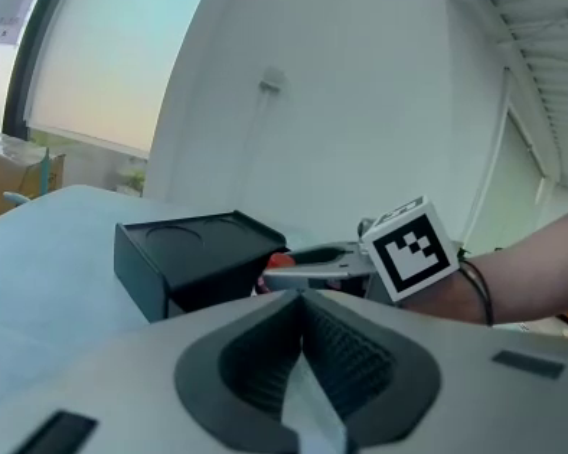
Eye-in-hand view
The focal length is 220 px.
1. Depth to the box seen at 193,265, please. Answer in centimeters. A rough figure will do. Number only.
27
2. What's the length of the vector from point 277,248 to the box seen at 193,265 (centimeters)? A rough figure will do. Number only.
16
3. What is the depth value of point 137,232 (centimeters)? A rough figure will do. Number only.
28
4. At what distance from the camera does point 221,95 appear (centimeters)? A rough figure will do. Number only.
71
